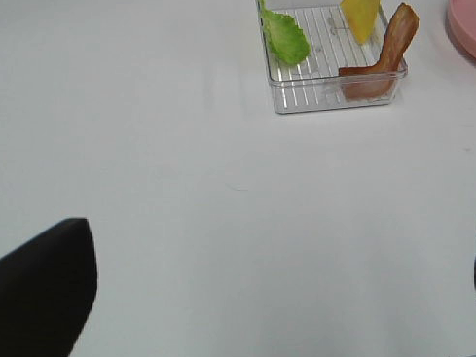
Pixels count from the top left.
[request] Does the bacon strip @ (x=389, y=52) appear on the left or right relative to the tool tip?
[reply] right
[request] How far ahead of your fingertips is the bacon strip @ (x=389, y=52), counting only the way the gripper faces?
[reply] 36.5 centimetres
